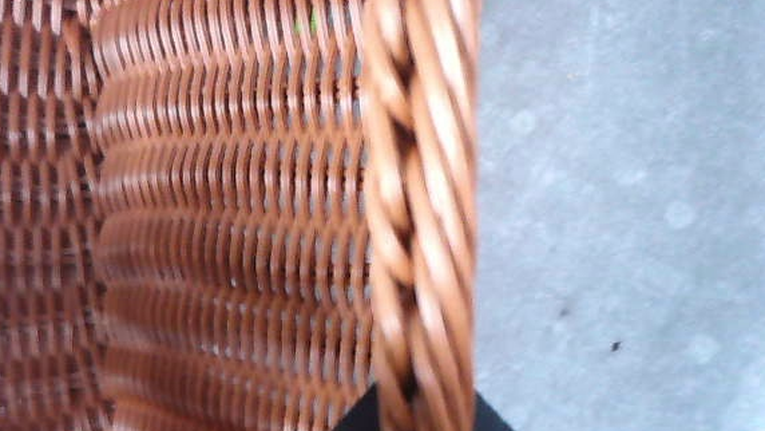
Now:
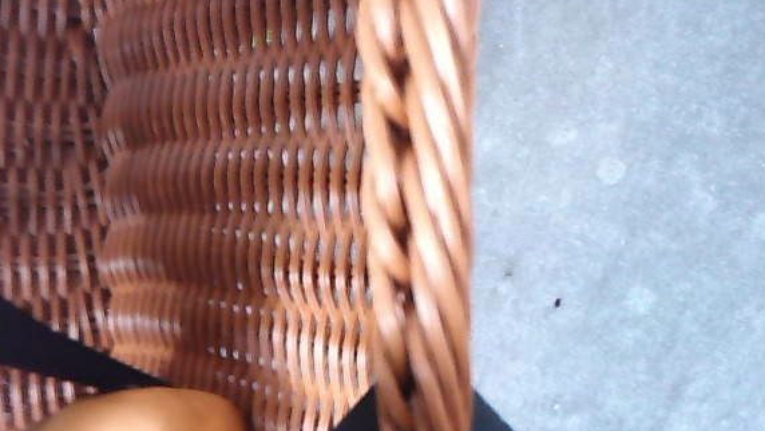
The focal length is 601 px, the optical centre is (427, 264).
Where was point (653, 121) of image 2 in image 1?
[726, 168]
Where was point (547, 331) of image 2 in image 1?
[603, 374]
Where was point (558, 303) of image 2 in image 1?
[616, 346]
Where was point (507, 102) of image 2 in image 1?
[573, 136]
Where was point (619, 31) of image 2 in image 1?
[696, 73]
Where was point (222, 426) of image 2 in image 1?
out of view
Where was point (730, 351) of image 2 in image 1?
out of view
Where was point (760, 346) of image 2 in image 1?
out of view
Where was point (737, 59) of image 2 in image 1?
out of view
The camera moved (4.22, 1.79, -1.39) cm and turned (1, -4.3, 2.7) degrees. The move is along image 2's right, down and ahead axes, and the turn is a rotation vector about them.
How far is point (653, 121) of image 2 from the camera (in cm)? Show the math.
Match in image 1: (726, 168)
Lens distortion: small
Without the rotation = (726, 168) rotated by (-1, 4.3, -2.7) degrees = (779, 159)
Shift in x = 779 − 653 = 126 px
Pixels from centre = 779 − 427 = 352 px
Depth = (focal length × move right − pixels from centre × move ahead) / shift = (601 × 4.22 − 352 × (-1.39)) / 126 = (2536.22 − (-489.28)) / 126 = 3025.5 / 126 = 24.0 cm
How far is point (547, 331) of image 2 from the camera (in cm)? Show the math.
Match in image 1: (603, 374)
Lens distortion: small
Without the rotation = (603, 374) rotated by (-1, 4.3, -2.7) degrees = (659, 378)
Shift in x = 659 − 547 = 112 px
Pixels from centre = 659 − 427 = 232 px
Depth = (focal length × move right − pixels from centre × move ahead) / shift = (601 × 4.22 − 232 × (-1.39)) / 112 = (2536.22 − (-322.48)) / 112 = 2858.7 / 112 = 25.5 cm
